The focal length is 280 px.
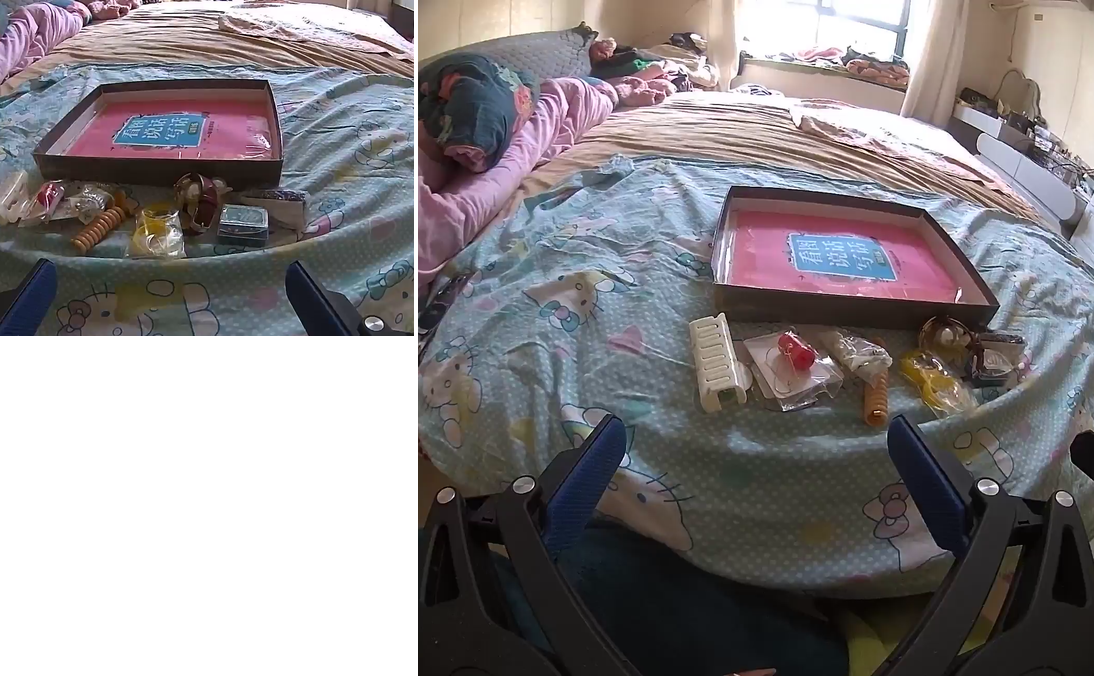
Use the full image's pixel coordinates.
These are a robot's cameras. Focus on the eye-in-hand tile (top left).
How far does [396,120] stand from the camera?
0.393 m

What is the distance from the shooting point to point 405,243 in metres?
0.224

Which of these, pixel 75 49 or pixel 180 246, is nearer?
pixel 180 246

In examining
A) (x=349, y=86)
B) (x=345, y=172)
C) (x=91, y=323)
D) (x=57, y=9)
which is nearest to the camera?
(x=91, y=323)

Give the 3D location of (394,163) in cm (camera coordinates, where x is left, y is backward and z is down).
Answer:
(-25.4, -31.9, -1.0)

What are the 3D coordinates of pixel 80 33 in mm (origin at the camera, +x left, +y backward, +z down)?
(625, -1234, -707)

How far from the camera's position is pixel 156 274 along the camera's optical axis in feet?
0.688

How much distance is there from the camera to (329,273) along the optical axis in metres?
0.212

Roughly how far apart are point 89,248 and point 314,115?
360 millimetres

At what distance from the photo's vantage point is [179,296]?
20.4cm

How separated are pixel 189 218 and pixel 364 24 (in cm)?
137.8

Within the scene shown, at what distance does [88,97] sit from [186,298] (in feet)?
1.250

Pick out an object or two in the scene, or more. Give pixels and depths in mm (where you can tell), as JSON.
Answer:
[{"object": "clear bag", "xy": [158, 235]}, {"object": "orange ribbed spiral", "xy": [100, 228], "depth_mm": 247}]

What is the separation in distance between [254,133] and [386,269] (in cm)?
24.6

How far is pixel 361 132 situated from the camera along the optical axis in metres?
0.371

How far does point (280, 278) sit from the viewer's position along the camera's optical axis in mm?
209

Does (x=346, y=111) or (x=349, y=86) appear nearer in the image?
(x=346, y=111)

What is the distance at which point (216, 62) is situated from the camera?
636 millimetres
